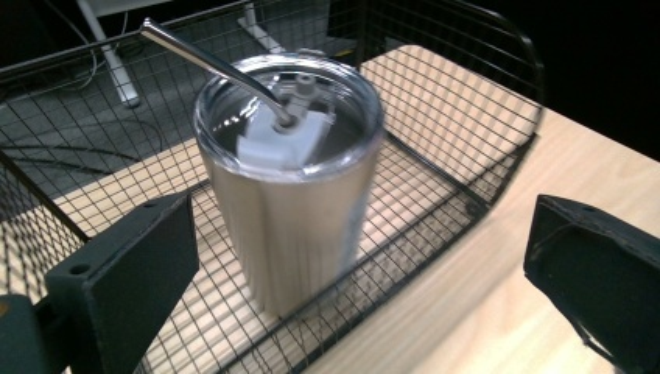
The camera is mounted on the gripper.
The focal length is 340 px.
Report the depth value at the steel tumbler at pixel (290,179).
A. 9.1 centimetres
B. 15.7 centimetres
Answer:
B.
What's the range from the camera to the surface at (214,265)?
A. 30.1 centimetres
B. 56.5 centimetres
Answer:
A.
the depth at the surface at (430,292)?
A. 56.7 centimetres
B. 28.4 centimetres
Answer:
B.
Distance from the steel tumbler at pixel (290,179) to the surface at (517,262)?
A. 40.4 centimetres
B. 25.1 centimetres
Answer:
B.
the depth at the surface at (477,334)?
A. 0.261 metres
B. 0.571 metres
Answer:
A.
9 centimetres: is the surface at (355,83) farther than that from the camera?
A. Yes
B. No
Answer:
A.
